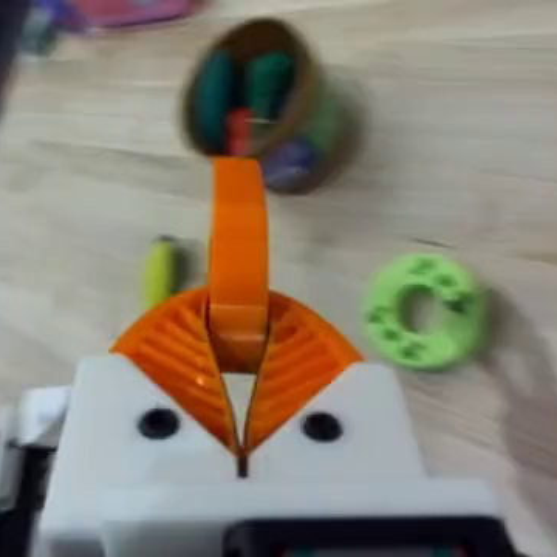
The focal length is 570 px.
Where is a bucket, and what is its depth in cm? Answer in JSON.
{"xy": [297, 149], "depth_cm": 48.1}
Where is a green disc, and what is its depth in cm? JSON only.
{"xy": [421, 273], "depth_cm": 43.4}
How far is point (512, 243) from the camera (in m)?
0.41
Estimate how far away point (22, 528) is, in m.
0.40
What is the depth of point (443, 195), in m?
0.46
